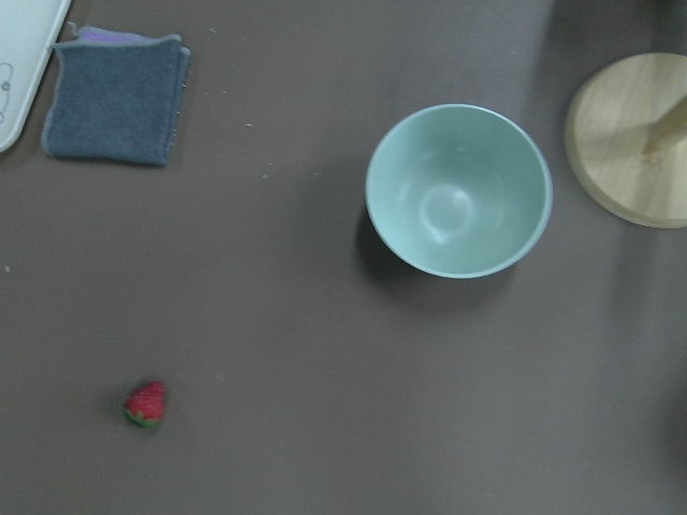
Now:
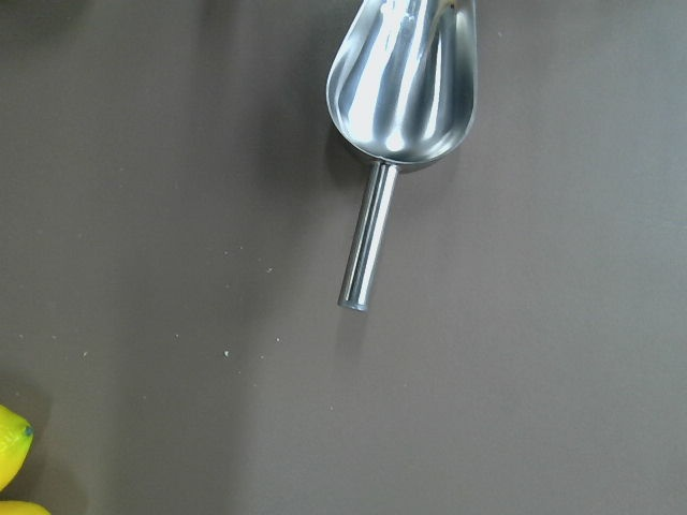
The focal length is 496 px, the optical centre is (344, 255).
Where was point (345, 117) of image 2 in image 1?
out of view
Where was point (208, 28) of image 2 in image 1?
[618, 319]
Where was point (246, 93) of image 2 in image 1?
[651, 385]
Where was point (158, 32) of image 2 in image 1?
[571, 317]
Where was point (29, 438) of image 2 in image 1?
out of view
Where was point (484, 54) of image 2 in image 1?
out of view
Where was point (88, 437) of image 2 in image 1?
out of view
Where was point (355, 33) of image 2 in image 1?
out of view
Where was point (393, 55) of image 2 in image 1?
out of view
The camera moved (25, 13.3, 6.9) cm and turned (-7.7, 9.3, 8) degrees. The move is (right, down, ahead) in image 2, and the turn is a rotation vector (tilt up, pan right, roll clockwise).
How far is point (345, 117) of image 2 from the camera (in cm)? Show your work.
In image 1: out of view, so can't triangulate
Estimated depth: about 32.4 cm
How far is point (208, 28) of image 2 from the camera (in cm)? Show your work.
In image 1: (618, 319)
Lens distortion: small
Without the rotation = (618, 319) rotated by (7.7, -9.3, -8) degrees = (521, 219)
Parallax in x = 521 - 208 = 313 px
Pixels from centre = 521 - 344 = 177 px
Depth = (focal length * move right - pixels from centre * move ahead) / parallax = (496 * 25 - 177 * 6.9) / 313 = (12400 - 1221.3) / 313 = 11178.7 / 313 = 35.7 cm
